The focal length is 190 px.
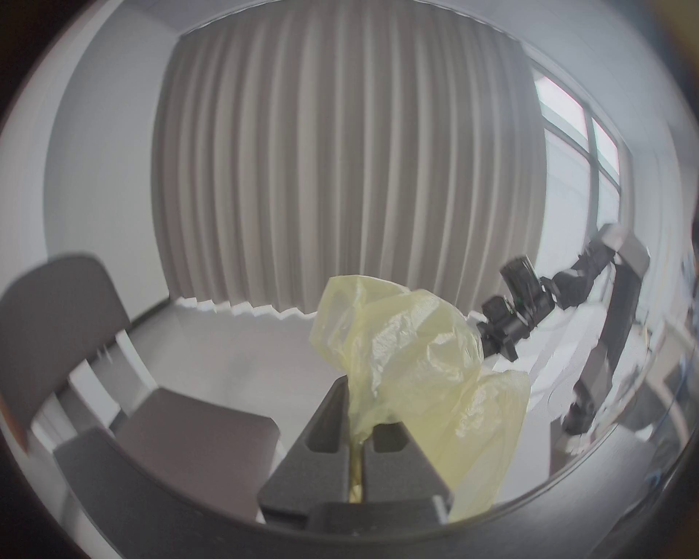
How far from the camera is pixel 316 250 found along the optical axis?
1.34m

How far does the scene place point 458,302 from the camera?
1.42m

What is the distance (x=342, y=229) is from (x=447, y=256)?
0.80m

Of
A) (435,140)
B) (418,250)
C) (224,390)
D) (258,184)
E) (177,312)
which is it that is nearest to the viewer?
(224,390)

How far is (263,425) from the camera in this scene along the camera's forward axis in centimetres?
30.7

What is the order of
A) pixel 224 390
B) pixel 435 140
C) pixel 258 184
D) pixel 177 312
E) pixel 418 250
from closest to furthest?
1. pixel 224 390
2. pixel 435 140
3. pixel 258 184
4. pixel 418 250
5. pixel 177 312

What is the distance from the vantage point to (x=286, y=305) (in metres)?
1.47

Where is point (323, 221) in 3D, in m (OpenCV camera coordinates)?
(-0.164, -0.392, 1.232)

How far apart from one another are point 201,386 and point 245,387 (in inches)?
10.61

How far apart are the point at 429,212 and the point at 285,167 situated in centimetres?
98.4

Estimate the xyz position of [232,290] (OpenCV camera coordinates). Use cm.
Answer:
(-94.9, 8.8, 140.4)

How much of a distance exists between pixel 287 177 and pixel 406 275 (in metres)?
1.05

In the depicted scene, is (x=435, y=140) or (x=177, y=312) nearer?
(x=435, y=140)

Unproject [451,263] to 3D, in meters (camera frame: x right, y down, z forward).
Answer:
(0.777, -0.125, 1.311)

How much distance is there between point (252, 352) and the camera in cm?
109.8

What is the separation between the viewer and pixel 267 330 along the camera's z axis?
4.364 feet

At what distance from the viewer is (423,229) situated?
1216 mm

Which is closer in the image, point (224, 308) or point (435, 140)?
point (435, 140)

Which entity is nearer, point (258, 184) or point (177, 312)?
point (258, 184)

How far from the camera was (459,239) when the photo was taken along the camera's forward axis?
1.22m

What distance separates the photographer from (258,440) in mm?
274

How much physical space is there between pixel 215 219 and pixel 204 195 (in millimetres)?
199

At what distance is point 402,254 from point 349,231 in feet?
1.30
